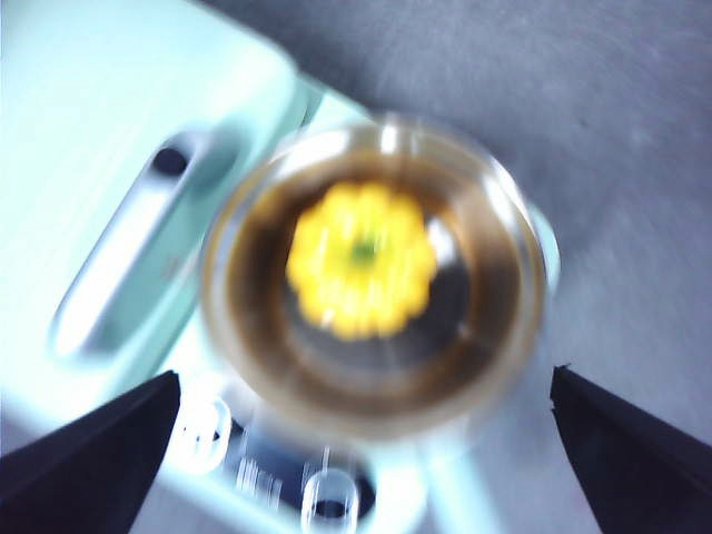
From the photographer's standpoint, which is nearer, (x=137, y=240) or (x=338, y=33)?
(x=137, y=240)

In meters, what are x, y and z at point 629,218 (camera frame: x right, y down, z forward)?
(0.185, -0.033, 0.354)

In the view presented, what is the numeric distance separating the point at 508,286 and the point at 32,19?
0.960ft

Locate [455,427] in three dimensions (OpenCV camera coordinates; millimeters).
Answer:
(39, 71, 218)

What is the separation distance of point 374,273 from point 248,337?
2.67 inches

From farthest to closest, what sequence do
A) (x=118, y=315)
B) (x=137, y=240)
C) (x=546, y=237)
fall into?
(x=546, y=237), (x=118, y=315), (x=137, y=240)

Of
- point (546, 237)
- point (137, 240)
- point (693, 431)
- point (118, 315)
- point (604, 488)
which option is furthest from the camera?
point (693, 431)

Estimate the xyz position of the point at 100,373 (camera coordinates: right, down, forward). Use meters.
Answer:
(-0.142, 0.058, 0.271)

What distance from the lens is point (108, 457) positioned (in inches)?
3.70

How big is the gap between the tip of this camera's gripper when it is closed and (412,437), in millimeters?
108

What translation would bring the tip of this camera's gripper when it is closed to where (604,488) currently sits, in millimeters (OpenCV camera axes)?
(46, 14, -24)

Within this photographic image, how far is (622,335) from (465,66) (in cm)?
22.0

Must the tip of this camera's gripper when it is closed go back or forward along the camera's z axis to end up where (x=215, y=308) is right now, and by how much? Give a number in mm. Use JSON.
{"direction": "forward", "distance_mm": 99}

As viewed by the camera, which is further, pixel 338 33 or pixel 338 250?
pixel 338 33

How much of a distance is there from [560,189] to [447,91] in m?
0.106

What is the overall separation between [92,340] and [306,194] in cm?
12.5

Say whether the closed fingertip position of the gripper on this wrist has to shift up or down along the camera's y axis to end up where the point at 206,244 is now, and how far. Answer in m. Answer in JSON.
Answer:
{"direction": "up", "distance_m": 0.039}

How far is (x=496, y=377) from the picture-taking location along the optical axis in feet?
0.712

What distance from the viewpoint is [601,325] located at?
0.353 m

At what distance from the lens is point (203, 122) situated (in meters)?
0.265

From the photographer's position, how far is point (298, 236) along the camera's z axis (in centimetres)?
25.7

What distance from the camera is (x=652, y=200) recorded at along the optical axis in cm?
35.4

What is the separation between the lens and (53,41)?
0.899ft

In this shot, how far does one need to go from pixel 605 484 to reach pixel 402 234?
16.5 cm

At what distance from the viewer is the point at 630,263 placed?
353 millimetres

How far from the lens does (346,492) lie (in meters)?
0.283

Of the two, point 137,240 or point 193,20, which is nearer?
point 137,240
